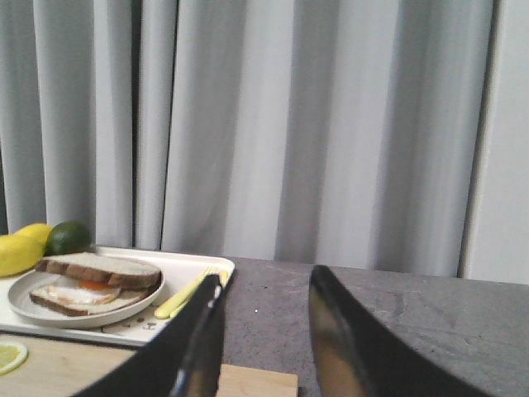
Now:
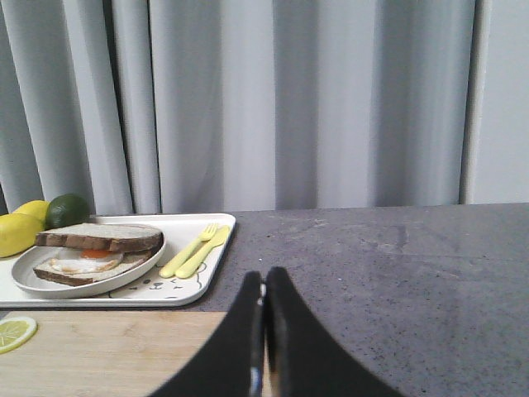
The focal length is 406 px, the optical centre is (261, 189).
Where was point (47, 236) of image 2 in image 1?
[48, 262]
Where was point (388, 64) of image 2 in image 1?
[399, 135]
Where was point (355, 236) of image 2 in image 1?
hidden
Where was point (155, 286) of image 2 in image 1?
[149, 326]
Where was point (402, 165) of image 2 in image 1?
[404, 232]
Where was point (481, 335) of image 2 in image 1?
out of view
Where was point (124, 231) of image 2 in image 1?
[124, 266]
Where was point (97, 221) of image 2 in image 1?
[97, 251]
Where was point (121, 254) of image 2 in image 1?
[118, 289]
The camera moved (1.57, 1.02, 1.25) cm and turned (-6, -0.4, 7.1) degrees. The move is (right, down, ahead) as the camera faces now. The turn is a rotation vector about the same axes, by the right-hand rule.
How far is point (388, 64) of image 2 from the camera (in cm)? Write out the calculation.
Match in image 1: (399, 135)
Lens distortion: small
Corrected for the turn = (399, 135) rotated by (6, 0.4, -7.1) degrees = (395, 73)
Disparity in y = 73 - 64 = 9 px, too small to triangulate
Depth by eye ~ 68.2 cm
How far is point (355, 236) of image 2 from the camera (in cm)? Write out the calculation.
Match in image 1: hidden, so can't triangulate
Depth by eye ~ 62.2 cm
